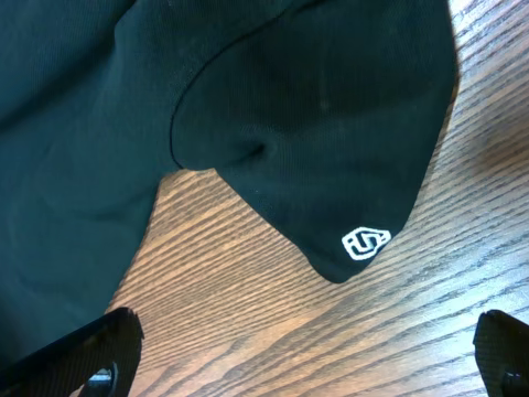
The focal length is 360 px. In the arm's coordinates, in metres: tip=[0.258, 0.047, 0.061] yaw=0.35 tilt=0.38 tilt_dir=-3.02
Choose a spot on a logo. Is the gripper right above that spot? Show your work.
Logo: pixel (363, 242)
Spot straight below the gripper: (353, 248)
Offset right in the image ≈ 0.003 m
Offset up in the image ≈ 0.003 m
Image right, in the arm's axes = (cos(yaw), sin(yaw)) = (cos(0.35), sin(0.35)) = (0.939, 0.343)
Image up, in the arm's axes = (-sin(yaw), cos(yaw)) = (-0.343, 0.939)
Move = offset right · image right + offset up · image up = 0.003 · (0.939, 0.343) + 0.003 · (-0.343, 0.939) = (0.002, 0.004) m
New position = tip + move = (0.258, 0.047) + (0.002, 0.004) = (0.260, 0.051) m
Length of the move = √(0.002² + 0.004²) = 0.004 m
Lined up (within 0.02 m)? 0.004 < 0.02, so yes
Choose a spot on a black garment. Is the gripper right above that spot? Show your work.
Black garment: pixel (284, 93)
Spot straight below the gripper: (353, 248)
Offset right in the image ≈ -0.031 m
Offset up in the image ≈ 0.056 m
Image right, in the arm's axes = (cos(yaw), sin(yaw)) = (cos(0.35), sin(0.35)) = (0.939, 0.343)
Image up, in the arm's axes = (-sin(yaw), cos(yaw)) = (-0.343, 0.939)
Move = offset right · image right + offset up · image up = -0.031 · (0.939, 0.343) + 0.056 · (-0.343, 0.939) = (-0.048, 0.042) m
New position = tip + move = (0.258, 0.047) + (-0.048, 0.042) = (0.210, 0.089) m
Length of the move = √((-0.048)² + 0.042²) = 0.064 m
Lined up (within 0.02 m)? 0.064 ≥ 0.02, so no
